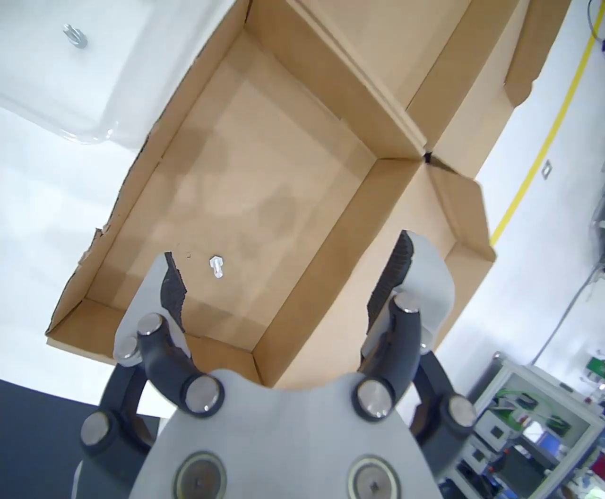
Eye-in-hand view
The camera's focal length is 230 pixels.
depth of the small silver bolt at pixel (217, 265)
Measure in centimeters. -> 25.3 cm from the camera.
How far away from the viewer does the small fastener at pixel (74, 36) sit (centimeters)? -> Estimated at 16.5 cm.
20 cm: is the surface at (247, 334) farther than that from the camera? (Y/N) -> Y
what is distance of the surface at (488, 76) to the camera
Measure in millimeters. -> Maybe 252 mm.
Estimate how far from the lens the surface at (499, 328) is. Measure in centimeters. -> 196.3 cm or so.
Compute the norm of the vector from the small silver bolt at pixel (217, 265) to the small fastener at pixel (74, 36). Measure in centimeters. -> Around 23.3 cm, point to point.
